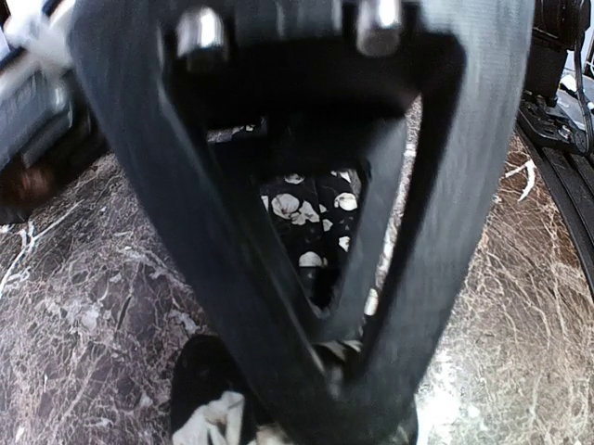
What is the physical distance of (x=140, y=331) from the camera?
0.397 ft

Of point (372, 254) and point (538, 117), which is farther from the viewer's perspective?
point (538, 117)

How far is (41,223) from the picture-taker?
17.4 centimetres

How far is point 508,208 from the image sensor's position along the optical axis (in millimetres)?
154

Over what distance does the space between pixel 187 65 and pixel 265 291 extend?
32 millimetres

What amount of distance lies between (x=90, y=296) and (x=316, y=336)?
115 millimetres

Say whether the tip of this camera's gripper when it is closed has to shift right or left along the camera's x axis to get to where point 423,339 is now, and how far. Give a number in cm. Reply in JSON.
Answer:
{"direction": "right", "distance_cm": 1.7}

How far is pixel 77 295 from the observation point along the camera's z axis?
0.134 meters

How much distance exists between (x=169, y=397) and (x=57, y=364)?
2.39 inches

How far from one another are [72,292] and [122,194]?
0.075 m

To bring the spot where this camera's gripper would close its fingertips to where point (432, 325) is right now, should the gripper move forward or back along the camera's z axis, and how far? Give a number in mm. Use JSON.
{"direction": "back", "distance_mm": 51}

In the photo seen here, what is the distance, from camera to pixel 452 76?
0.118 feet

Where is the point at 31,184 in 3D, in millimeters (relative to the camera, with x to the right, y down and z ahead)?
(-86, -13, 82)

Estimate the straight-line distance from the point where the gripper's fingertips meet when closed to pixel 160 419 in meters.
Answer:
0.053

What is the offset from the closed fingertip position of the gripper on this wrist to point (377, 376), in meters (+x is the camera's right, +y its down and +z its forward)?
(0.011, -0.031, -0.049)

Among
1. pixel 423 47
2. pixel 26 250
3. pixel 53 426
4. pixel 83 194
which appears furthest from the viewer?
pixel 83 194

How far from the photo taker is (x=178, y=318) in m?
0.125

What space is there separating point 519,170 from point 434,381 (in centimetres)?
16.1

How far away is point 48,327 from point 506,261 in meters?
0.228

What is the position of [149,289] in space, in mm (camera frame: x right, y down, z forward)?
(-64, 30, 136)

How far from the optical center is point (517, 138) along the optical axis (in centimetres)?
20.3

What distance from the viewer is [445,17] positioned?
0.032 m

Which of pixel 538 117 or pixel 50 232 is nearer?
pixel 50 232

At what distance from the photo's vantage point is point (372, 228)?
91 mm

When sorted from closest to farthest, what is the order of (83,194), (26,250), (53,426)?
(53,426) < (26,250) < (83,194)

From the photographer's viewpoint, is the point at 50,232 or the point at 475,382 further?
the point at 50,232

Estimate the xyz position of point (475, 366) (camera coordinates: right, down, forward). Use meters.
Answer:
(0.072, 0.055, 0.100)
